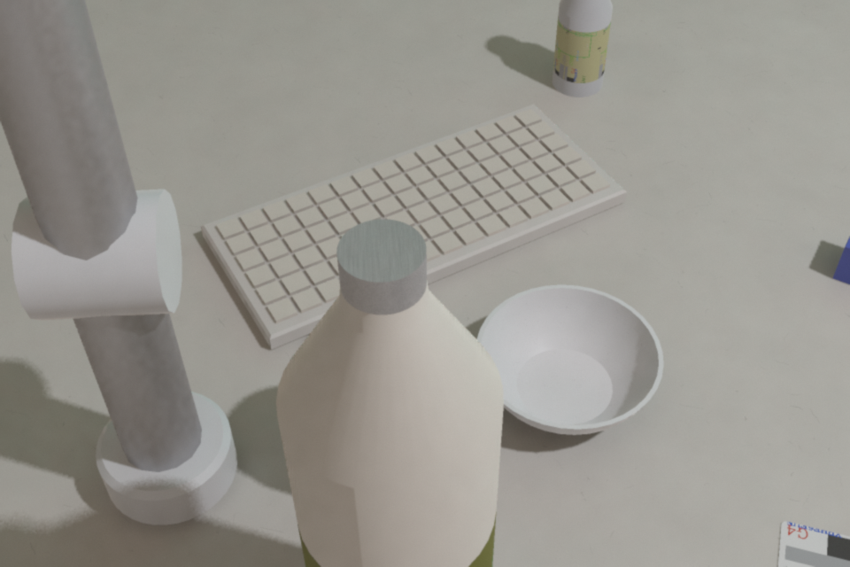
### What's the depth to the bottle located at (391, 418)? Use a full sentence.
The depth of the bottle located at (391, 418) is 36.9cm.

### What depth does the camera see the bowl located at (572, 358) at? Use a full sentence.
The distance from the camera to the bowl located at (572, 358) is 71.5cm.

### Which is the far one, the spot at (533, 545) or the spot at (309, 562)? Use a full sentence.
Out of the spot at (533, 545) and the spot at (309, 562), the one further from the camera is the spot at (533, 545).

### Let me know how far beyond the spot at (205, 498) the spot at (548, 232) sits along the viewing direction. Use a full sentence.
The additional distance from the camera to the spot at (548, 232), beyond the spot at (205, 498), is 17.2cm.

### From the camera's point of view, is the spot at (202, 377) more than 100cm away?
No.

